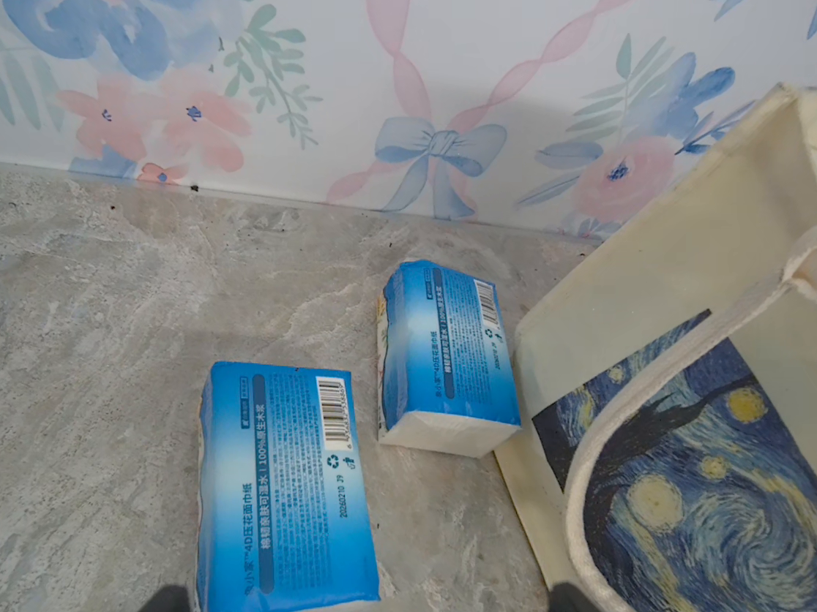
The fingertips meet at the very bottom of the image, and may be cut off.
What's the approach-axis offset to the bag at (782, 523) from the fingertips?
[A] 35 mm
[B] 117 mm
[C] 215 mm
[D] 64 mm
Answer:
B
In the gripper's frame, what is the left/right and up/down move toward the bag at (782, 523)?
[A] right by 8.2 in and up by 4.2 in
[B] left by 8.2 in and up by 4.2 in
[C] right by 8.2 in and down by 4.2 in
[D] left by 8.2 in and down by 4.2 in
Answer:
C
